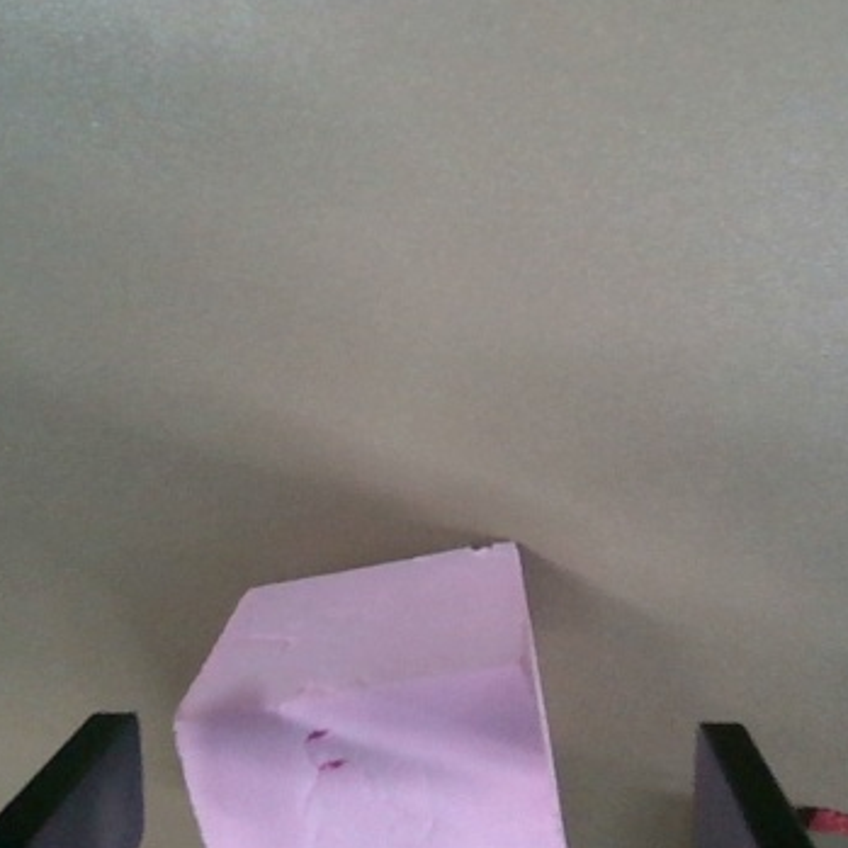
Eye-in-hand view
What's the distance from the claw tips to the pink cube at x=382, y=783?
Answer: Estimated at 0.009 metres.
